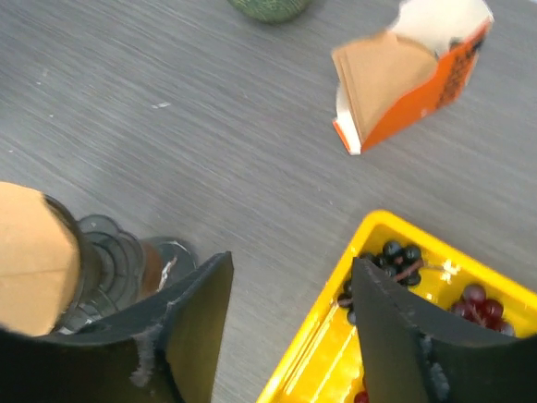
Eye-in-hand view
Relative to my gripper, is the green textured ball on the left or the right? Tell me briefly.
For the green textured ball, it's left.
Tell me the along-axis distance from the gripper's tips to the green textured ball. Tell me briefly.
Around 37.1 centimetres to go.
